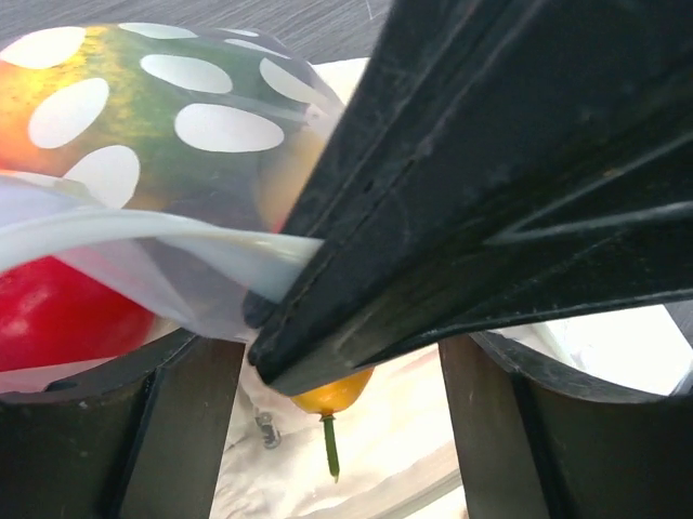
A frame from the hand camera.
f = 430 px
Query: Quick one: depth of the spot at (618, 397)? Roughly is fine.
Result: 7 cm
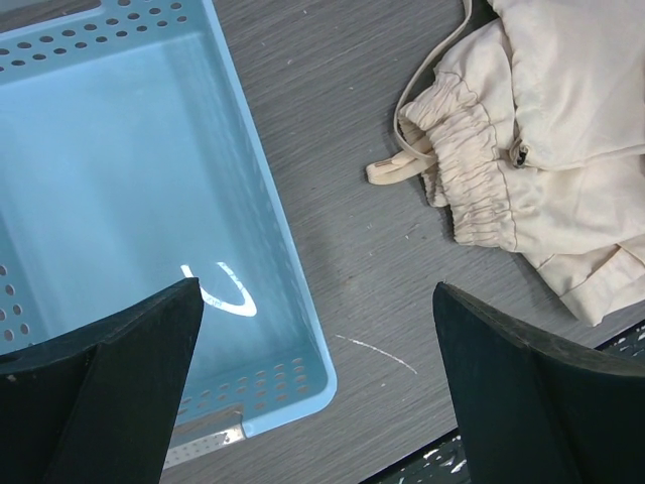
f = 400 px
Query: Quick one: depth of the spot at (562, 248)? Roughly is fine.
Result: 31 cm
